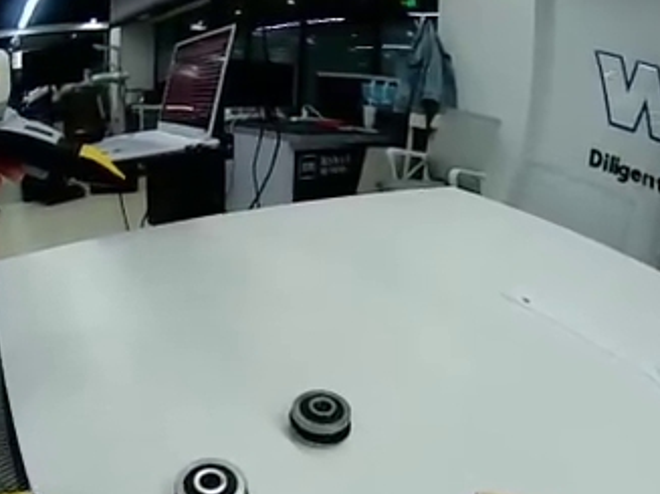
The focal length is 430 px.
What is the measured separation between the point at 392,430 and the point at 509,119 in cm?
239.2

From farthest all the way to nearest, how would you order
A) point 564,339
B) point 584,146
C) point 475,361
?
point 584,146 → point 564,339 → point 475,361

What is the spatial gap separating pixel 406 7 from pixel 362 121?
59.32 inches

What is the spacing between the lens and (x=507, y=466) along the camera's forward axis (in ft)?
0.88

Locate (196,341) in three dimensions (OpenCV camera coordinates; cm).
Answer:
(-12.0, 8.6, 36.7)

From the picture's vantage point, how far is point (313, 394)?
0.29m

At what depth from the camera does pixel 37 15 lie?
11.352 feet

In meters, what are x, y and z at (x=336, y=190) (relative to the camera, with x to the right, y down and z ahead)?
(0.041, -0.329, 2.486)

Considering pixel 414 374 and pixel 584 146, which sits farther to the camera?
pixel 584 146

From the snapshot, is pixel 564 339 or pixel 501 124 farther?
pixel 501 124

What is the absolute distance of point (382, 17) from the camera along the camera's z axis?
3565mm

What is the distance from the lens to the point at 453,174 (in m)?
2.10

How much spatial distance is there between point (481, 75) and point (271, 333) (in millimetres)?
2471

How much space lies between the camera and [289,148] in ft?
7.24

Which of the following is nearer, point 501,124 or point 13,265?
point 13,265

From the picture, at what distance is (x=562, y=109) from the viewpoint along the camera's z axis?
7.269 feet

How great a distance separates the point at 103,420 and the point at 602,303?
69.0cm

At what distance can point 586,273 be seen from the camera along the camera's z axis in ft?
2.32

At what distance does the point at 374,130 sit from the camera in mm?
2634

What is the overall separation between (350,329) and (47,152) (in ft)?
1.05

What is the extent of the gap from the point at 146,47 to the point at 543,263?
4910mm

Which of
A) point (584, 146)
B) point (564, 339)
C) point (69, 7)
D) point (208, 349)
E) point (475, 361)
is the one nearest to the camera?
point (208, 349)

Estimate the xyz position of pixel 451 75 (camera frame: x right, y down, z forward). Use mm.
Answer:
(785, -1065, 2446)
